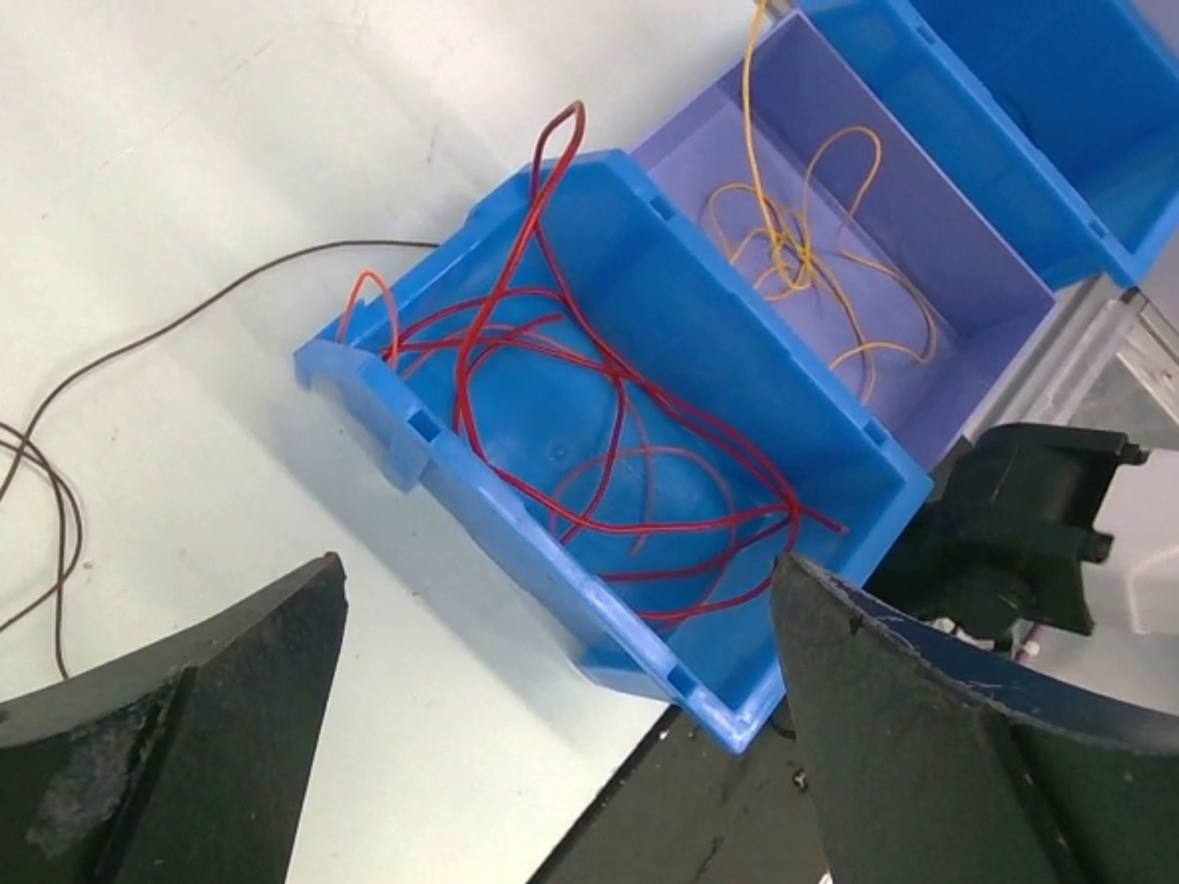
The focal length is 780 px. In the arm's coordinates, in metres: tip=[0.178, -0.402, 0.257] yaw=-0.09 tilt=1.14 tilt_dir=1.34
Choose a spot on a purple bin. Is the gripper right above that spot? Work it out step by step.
Purple bin: pixel (919, 227)
Spot straight below the gripper: (416, 634)
Error right in the image ≈ 0.285 m
Error up in the image ≈ 0.241 m
Image right, in the arm's axes = (cos(yaw), sin(yaw)) = (cos(-0.09), sin(-0.09)) = (0.996, -0.090)
Image up, in the arm's axes = (-sin(yaw), cos(yaw)) = (0.090, 0.996)
Move = error right × image right + error up × image up = 0.285 × (0.996, -0.090) + 0.241 × (0.090, 0.996) = (0.306, 0.214) m
New position = tip + move = (0.178, -0.402) + (0.306, 0.214) = (0.484, -0.188) m
Distance to move = √(0.306² + 0.214²) = 0.373 m
Lined up (within 0.02 m)? 0.373 ≥ 0.02, so no
